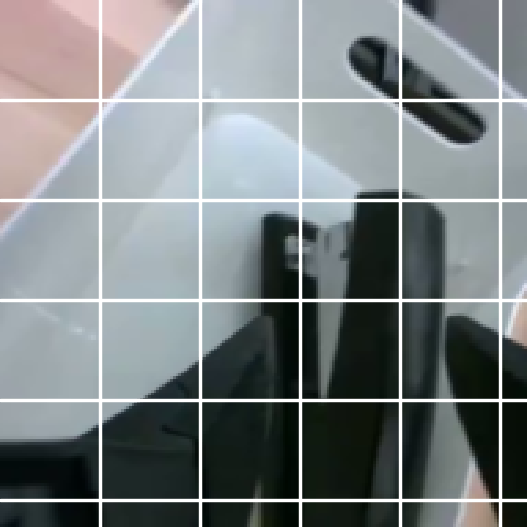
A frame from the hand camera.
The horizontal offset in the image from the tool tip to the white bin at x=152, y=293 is 7.0 cm to the left.
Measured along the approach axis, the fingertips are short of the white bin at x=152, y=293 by 5.6 cm.
